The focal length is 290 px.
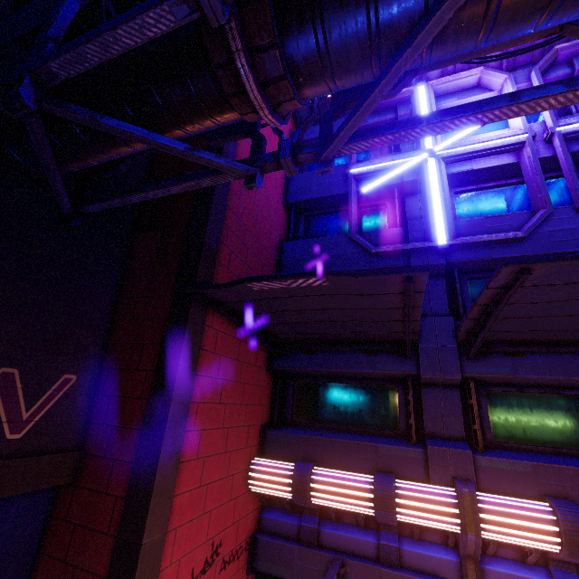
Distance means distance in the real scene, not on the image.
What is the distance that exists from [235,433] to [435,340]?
5.39 metres

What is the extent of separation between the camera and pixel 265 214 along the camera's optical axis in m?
9.21

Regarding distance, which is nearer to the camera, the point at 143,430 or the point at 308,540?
the point at 143,430

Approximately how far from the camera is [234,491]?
6.64 meters

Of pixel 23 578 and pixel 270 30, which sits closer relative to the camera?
pixel 270 30

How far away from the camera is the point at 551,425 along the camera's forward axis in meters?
6.57

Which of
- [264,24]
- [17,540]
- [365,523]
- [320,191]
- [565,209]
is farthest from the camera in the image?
[320,191]

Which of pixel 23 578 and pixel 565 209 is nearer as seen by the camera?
pixel 23 578

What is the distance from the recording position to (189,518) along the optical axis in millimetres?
5242

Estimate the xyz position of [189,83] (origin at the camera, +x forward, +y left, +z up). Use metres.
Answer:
(3.34, 1.15, 2.37)

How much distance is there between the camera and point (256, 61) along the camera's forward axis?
2.98 m

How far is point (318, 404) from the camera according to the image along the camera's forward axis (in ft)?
27.8

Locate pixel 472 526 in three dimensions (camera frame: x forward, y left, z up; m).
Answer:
(5.49, -3.48, -4.51)

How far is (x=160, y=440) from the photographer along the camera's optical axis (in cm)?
461

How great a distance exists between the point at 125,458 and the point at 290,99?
6.02 metres

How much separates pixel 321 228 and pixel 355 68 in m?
7.69

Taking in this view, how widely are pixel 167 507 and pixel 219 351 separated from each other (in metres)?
2.79

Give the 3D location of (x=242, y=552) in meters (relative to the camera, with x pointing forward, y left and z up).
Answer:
(6.79, 1.09, -6.17)

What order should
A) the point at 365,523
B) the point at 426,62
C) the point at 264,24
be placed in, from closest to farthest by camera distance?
the point at 264,24
the point at 426,62
the point at 365,523

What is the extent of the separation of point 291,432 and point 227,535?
254 cm

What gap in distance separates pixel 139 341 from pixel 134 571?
3468 mm

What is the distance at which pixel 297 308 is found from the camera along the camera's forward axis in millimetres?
6023

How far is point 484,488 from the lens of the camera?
605 cm
